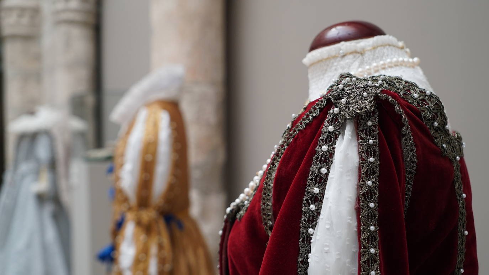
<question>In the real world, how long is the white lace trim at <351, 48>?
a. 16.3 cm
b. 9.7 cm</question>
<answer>a</answer>
